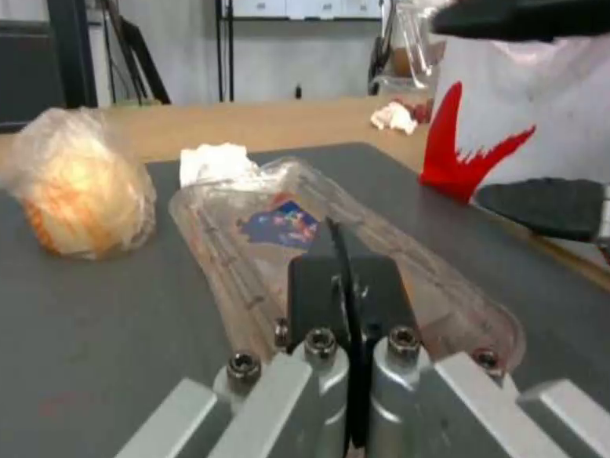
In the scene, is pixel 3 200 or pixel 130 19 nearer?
pixel 3 200

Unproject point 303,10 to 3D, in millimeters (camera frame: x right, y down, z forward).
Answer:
(-13, -1164, 2745)

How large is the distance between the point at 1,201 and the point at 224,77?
250.4 cm

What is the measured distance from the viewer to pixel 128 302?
220 mm

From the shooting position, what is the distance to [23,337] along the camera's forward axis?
191 millimetres

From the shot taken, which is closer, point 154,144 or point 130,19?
point 154,144

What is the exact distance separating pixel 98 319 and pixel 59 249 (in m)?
0.07

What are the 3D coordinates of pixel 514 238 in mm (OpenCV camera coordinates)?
(183, 6, 330)

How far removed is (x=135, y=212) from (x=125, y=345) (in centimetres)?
10.0

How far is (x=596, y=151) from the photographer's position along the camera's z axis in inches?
9.77

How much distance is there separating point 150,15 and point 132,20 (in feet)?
0.40

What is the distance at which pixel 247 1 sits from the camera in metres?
2.55

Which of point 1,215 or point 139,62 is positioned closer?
point 1,215

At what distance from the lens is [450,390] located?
0.254ft

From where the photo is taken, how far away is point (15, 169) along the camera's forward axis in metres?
0.24

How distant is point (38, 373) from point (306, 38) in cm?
307.8

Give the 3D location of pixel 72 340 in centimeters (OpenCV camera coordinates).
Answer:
(-12.0, 4.3, 19.2)

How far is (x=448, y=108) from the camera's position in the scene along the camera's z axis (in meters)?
0.36

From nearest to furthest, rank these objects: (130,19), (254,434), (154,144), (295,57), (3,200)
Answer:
(254,434) → (3,200) → (154,144) → (130,19) → (295,57)

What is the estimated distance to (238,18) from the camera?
8.451ft

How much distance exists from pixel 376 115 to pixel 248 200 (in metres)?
0.35

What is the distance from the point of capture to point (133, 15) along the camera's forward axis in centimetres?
244.7

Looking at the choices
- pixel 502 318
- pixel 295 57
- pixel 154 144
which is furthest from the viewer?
pixel 295 57
